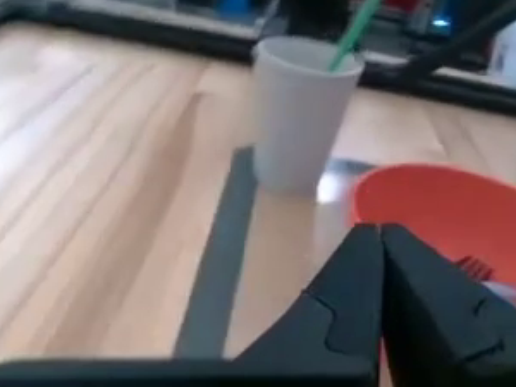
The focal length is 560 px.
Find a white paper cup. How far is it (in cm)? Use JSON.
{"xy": [301, 92], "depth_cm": 40.9}
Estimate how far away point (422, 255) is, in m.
0.088
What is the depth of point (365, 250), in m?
0.091
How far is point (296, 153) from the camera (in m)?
0.439
